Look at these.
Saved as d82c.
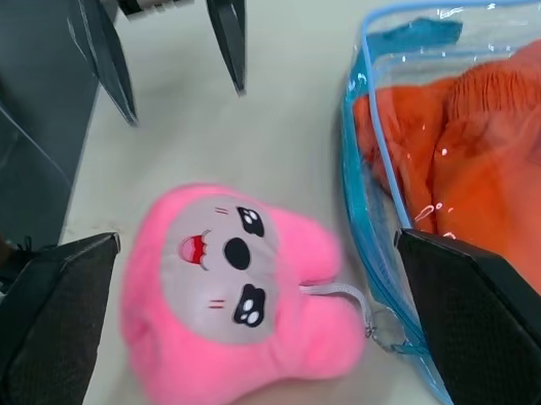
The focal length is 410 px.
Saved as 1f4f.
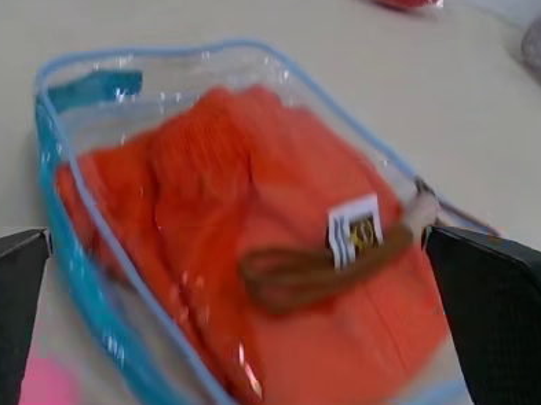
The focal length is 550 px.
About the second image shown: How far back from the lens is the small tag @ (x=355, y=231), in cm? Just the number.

23

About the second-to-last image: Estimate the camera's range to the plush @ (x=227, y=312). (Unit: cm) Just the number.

13

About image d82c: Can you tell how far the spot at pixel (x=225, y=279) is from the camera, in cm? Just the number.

13

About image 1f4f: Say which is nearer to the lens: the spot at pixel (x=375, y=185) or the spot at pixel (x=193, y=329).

spot at pixel (x=193, y=329)

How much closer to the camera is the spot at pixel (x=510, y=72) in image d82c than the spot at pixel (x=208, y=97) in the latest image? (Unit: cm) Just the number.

6

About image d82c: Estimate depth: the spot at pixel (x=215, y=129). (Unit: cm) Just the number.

28

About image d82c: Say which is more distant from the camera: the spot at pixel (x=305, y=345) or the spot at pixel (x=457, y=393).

spot at pixel (x=305, y=345)

